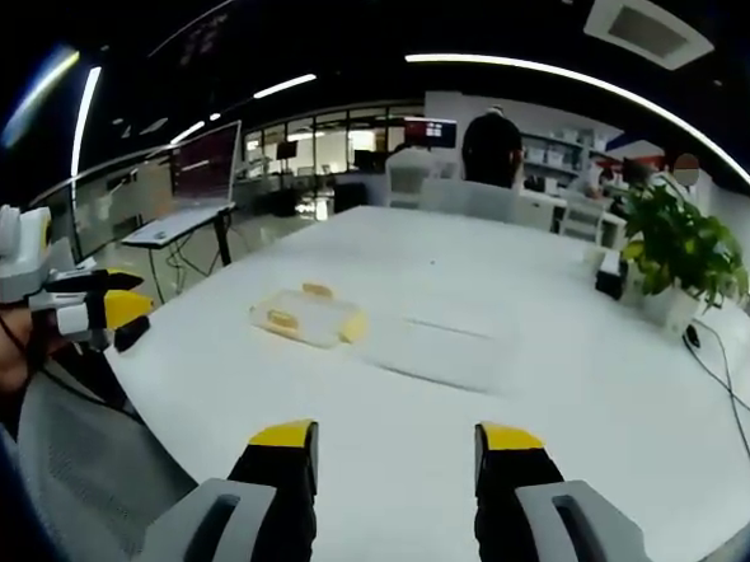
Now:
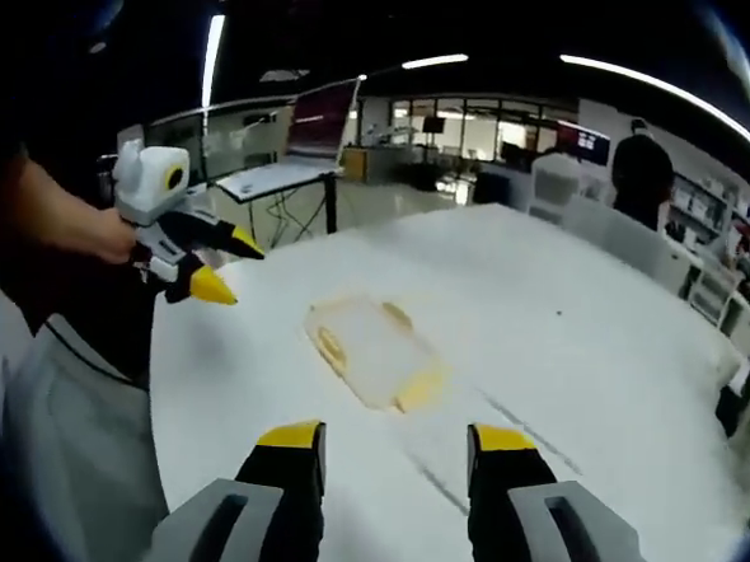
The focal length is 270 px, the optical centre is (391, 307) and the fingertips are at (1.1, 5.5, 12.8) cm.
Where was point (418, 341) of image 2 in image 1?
[342, 303]
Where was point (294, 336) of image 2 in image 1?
[247, 329]
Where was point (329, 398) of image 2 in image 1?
[293, 356]
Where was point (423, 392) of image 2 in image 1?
[361, 328]
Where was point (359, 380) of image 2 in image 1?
[311, 334]
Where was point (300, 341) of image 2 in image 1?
[253, 331]
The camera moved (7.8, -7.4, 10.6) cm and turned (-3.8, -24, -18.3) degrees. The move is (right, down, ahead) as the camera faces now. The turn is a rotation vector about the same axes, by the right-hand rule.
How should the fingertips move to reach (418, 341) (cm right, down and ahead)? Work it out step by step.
Same point in image 1: (342, 303)
Lens distortion: small
Without the rotation = (342, 303) rotated by (3.8, 24, 18.3) degrees = (462, 288)
Disparity in y = 288 - 341 = -53 px
Pixels from centre = 288 - 307 = -19 px
Depth = (focal length × move down - pixels from centre × move ahead) / disparity = (270 × (-7.4) - (-19) × 10.6) / (-53) = (-1998 - (-201.4)) / (-53) = -1796.6 / (-53) = 33.9 cm
Right of the camera = (x - centre x) × depth / focal length = (418 - 391) × 33.9 / 270 = 3.4 cm
Down from the camera = (y - centre y) × depth / focal length = (341 - 307) × 33.9 / 270 = 4.3 cm
From the fingertips = (right, down, depth) - fingertips = (3.4, 4.3, 33.9) - (1.1, 5.5, 12.8) = (2.3, -1.2, 21.1) cm
If I closed now, would that point be between the fingertips? no
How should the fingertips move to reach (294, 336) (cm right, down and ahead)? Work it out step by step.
Same point in image 1: (247, 329)
Lens distortion: too large to triangulate
Depth by eye ≈ 33.3 cm
Right of the camera ≈ -12.6 cm
Down from the camera ≈ 3.8 cm
From the fingertips = (right, down, depth) - fingertips = (-12.6, 3.8, 33.3) - (1.1, 5.5, 12.8) = (-13.7, -1.7, 20.5) cm
If I closed now, would that point be between the fingertips? no
